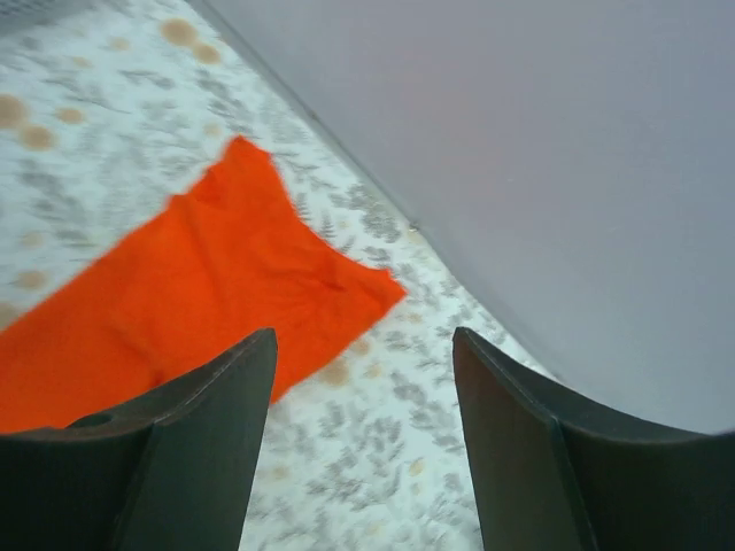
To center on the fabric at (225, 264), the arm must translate left.
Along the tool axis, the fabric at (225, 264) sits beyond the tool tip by 20.3 cm.
